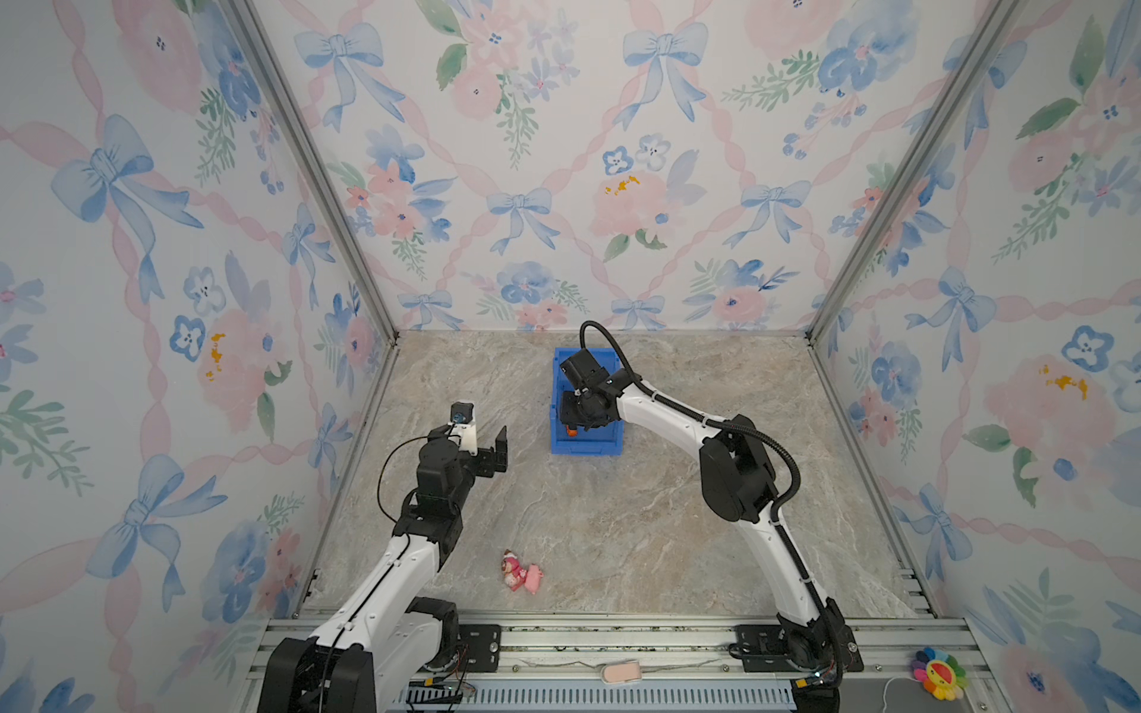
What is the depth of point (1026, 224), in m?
0.675
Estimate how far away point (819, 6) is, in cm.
71.5
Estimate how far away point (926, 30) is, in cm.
73.4
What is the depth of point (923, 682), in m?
0.721
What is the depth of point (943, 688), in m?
0.711
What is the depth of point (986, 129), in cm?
74.2
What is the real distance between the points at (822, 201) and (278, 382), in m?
1.147
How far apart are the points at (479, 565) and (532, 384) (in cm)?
44.6
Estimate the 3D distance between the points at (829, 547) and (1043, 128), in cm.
75.3
